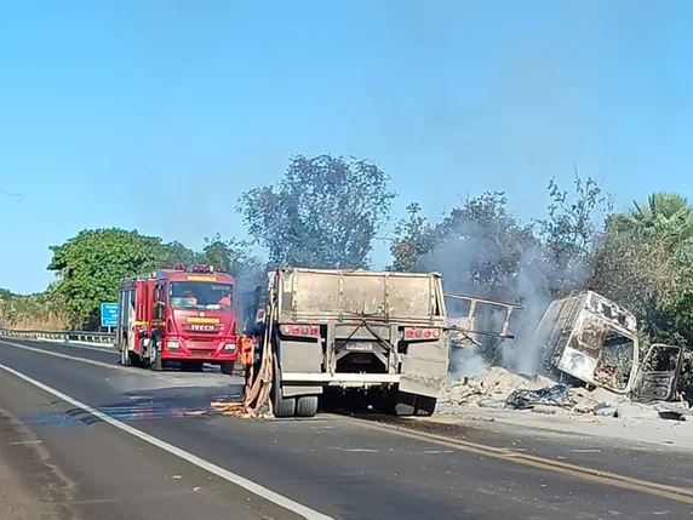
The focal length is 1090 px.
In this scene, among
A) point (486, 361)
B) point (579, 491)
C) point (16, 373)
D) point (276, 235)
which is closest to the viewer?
point (579, 491)

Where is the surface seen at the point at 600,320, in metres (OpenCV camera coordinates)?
(5.11, 1.22, 21.90)

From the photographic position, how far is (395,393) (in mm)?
17824

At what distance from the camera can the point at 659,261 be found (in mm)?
25713

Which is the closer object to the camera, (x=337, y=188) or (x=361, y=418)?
(x=361, y=418)

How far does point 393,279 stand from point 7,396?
9.39 meters

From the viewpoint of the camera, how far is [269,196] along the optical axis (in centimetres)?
3808

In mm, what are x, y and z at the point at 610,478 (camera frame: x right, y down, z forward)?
(2557, 2116, 10558)

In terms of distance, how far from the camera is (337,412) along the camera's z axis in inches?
734

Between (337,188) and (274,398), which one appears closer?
(274,398)

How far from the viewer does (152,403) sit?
20.8 metres

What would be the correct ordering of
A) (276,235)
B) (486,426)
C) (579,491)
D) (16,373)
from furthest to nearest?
(276,235), (16,373), (486,426), (579,491)

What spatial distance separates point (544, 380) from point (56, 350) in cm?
3375

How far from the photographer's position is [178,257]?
2921 inches

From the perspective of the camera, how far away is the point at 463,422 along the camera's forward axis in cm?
1710

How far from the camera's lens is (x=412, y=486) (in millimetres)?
10161

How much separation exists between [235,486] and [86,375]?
20734mm

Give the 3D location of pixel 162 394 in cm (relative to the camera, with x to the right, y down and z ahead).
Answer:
(-389, 285, 2313)

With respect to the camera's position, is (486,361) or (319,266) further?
(319,266)

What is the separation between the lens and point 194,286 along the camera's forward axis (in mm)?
31601

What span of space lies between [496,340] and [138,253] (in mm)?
54718

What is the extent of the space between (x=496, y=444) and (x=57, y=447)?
218 inches

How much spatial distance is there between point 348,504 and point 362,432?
6.03 m
